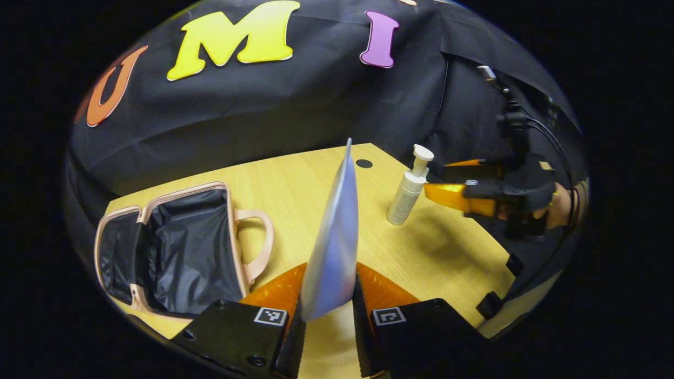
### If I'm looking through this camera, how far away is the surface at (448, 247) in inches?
12.6

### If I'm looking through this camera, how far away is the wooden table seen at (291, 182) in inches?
17.5

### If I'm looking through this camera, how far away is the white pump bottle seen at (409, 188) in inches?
11.7

